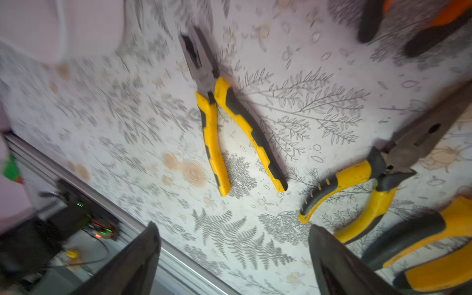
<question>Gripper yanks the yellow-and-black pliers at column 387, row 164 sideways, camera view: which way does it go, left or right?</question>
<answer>left</answer>
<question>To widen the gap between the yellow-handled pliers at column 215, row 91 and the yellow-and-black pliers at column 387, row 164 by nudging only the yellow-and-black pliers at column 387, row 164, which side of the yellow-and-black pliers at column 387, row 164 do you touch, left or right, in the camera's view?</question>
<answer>left</answer>
